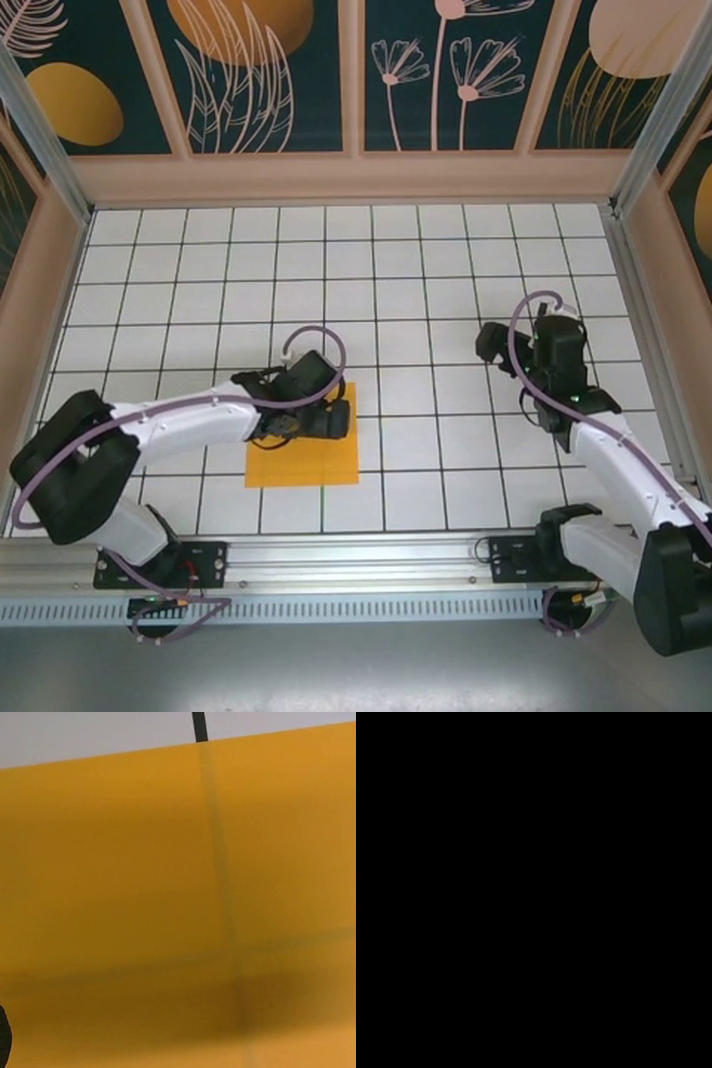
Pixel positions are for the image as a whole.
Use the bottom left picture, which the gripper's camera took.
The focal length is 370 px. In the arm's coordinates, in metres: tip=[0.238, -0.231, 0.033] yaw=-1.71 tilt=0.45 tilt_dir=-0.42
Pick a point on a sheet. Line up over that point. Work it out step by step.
Sheet: at (148, 876)
Going straight down, the gripper lands at: (177, 991)
Offset right in the image ≈ -0.009 m
Offset up in the image ≈ 0.037 m
Image right, in the arm's axes = (cos(yaw), sin(yaw)) = (cos(-1.71), sin(-1.71)) = (-0.139, -0.990)
Image up, in the arm's axes = (-sin(yaw), cos(yaw)) = (0.990, -0.139)
Move = offset right · image right + offset up · image up = -0.009 · (-0.139, -0.990) + 0.037 · (0.990, -0.139) = (0.038, 0.004) m
New position = tip + move = (0.238, -0.231) + (0.038, 0.004) = (0.276, -0.227) m
Distance to move = √(0.038² + 0.004²) = 0.038 m
Already lined up (within 0.02 m)? 0.038 ≥ 0.02, so no
